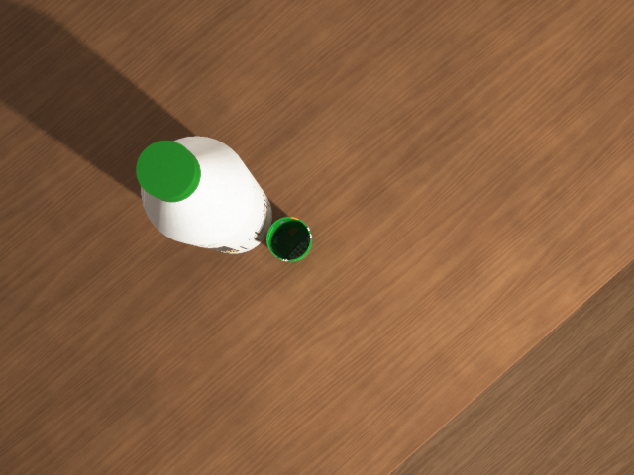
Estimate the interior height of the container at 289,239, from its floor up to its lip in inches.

2

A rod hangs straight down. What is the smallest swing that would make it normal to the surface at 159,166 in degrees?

0

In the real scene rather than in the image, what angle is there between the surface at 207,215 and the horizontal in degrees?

62

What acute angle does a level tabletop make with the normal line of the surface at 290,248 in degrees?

90

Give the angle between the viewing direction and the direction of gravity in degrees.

4

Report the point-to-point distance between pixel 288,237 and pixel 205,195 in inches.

7

